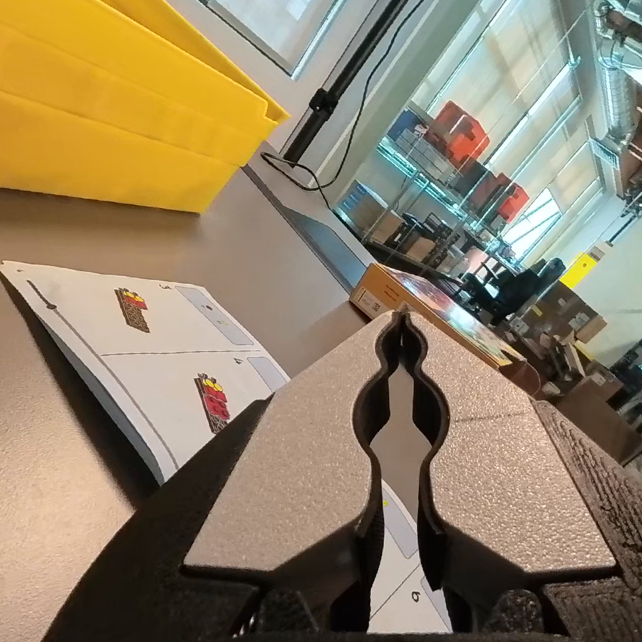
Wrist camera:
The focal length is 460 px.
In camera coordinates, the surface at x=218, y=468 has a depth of 84 mm.
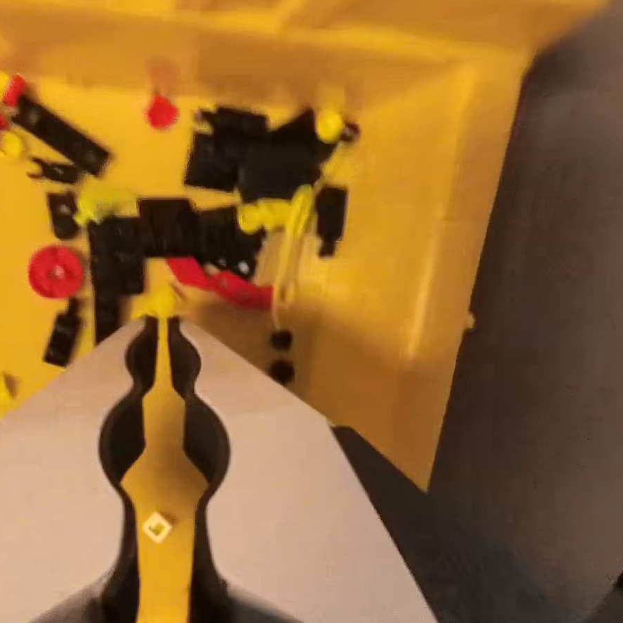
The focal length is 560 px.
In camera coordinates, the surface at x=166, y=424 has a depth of 179 mm.
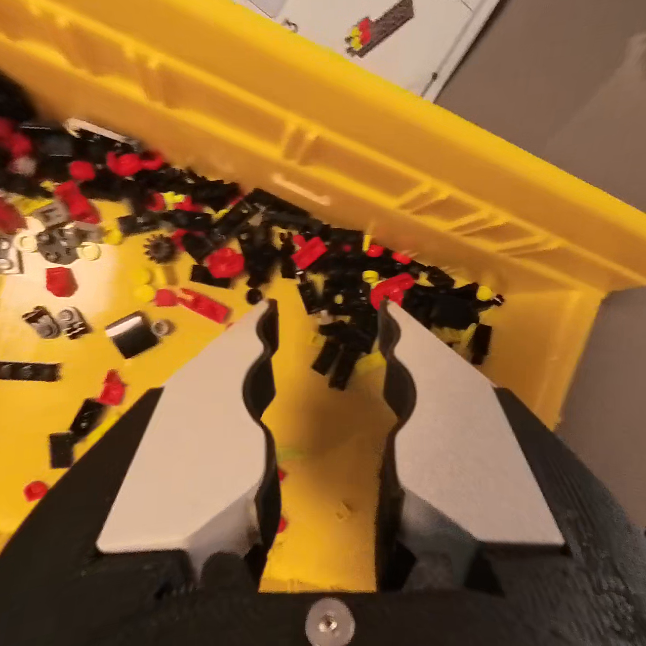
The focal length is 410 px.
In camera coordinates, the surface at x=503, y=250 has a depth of 162 mm.
